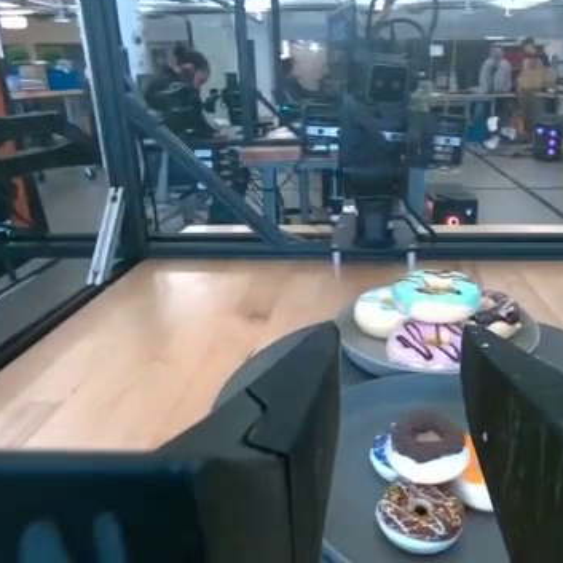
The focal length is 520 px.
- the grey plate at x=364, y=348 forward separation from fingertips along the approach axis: 13.1 inches.
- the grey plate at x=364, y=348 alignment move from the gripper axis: 0.2 inches right; 7.0 inches down.
